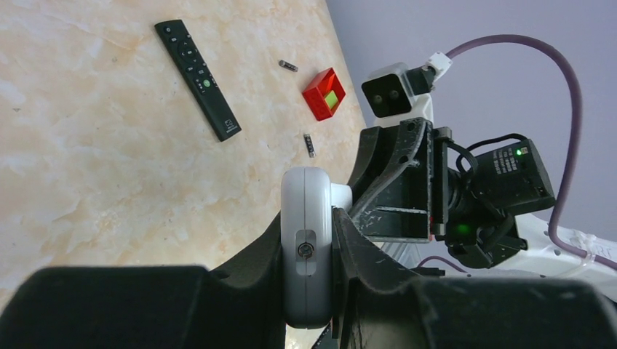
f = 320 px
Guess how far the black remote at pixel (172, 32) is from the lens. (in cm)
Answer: about 36.6 cm
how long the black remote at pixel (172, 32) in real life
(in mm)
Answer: about 152 mm
